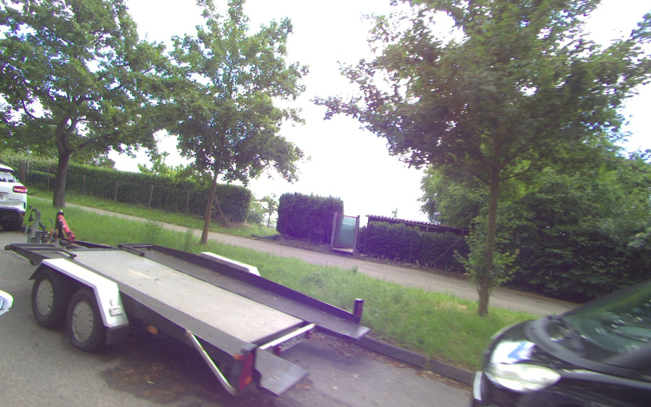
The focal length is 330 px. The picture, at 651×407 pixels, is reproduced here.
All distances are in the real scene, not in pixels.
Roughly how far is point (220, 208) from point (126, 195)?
852 cm

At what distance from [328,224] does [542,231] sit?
8803 mm

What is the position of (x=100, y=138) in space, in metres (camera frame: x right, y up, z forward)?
(-9.42, 2.94, 13.90)

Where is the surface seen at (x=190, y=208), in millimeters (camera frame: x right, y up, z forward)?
(-8533, 255, 20850)

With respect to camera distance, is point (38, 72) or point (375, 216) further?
point (375, 216)

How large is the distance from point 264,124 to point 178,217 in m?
14.7

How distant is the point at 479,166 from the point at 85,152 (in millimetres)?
14276

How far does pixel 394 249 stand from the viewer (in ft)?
49.6

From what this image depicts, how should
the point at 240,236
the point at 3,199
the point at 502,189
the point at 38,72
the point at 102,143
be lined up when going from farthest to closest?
the point at 240,236 → the point at 102,143 → the point at 38,72 → the point at 3,199 → the point at 502,189

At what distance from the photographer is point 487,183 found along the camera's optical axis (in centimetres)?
598

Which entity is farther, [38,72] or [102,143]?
[102,143]

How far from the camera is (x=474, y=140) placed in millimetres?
5178

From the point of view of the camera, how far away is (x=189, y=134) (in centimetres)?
897

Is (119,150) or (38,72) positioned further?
(119,150)

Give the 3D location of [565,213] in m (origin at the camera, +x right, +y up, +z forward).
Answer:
(8.28, -0.02, 11.59)

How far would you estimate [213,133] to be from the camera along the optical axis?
33.3ft

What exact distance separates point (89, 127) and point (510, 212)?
17.6 metres

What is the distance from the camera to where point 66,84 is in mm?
11034

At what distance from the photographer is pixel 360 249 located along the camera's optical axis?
15.7 metres

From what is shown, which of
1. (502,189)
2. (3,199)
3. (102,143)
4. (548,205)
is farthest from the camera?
(102,143)

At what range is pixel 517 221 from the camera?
11383mm

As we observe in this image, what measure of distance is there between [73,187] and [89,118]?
16210mm

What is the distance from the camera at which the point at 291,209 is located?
1709cm
